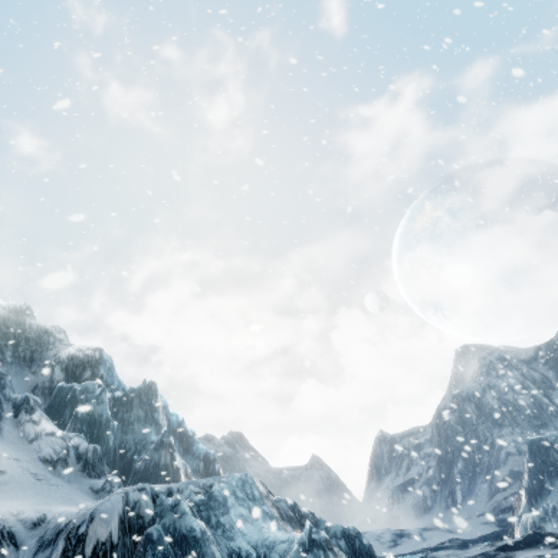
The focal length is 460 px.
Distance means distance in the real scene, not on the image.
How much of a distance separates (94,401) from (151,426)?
4199 millimetres

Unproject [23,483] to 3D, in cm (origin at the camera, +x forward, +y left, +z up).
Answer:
(1901, 1127, -898)

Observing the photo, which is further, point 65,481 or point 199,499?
point 65,481

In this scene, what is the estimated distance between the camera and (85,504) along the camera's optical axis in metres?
18.6

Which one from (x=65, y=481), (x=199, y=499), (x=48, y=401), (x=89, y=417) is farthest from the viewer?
(x=48, y=401)

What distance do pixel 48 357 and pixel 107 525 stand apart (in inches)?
1072

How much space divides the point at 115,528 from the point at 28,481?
1094 centimetres

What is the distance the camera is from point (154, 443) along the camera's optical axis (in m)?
27.4

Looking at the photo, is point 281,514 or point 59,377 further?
point 59,377

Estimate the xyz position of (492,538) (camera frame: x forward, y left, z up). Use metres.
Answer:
(51.33, -21.57, -26.98)

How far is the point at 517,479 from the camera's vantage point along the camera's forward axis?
6902 cm

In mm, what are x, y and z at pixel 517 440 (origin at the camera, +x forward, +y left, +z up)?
(78494, -36739, -25623)

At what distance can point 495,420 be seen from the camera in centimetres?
8484

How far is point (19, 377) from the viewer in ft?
105

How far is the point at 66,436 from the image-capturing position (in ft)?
84.8

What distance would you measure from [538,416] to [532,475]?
4534 cm

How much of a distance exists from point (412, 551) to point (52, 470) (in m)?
43.7

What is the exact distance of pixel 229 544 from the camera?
496 inches

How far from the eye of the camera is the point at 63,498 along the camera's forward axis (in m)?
18.7

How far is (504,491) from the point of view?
69430mm

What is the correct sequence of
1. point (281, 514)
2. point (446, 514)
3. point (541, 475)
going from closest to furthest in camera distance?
1. point (281, 514)
2. point (541, 475)
3. point (446, 514)

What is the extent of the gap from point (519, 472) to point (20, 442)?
68.4 meters
